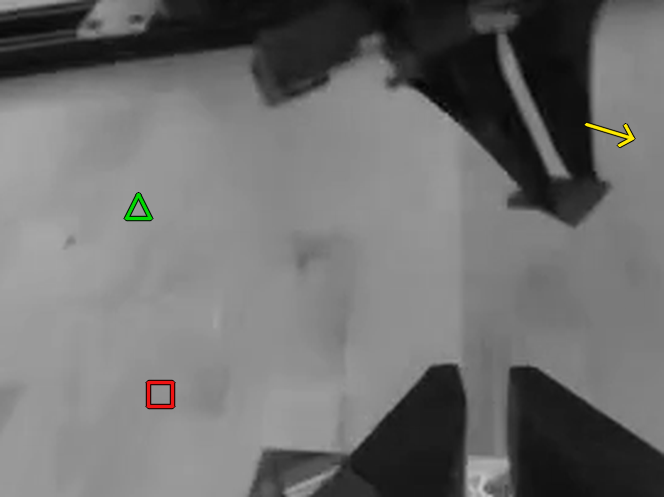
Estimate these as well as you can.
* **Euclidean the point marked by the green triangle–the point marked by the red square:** 0.139 meters
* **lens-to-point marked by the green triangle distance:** 0.433 meters
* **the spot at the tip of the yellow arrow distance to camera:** 0.382 meters
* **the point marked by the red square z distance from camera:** 0.325 meters
